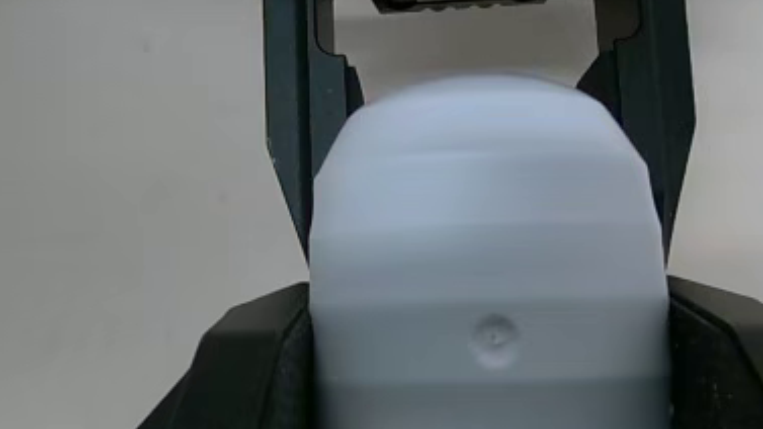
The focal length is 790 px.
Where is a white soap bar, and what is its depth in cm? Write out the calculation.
Pixel: (486, 251)
Edge pixels: (316, 354), (664, 340)
Size in the image = sqrt((664 - 316)**2 + (354 - 340)**2) = 348 px
Real size ~ 3.8 cm
Depth = focal length * real size / size in the image = 790 * 3.8 / 348 = 8.6 cm
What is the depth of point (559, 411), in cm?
8.3
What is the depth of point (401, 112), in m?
0.092
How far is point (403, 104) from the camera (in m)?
0.093
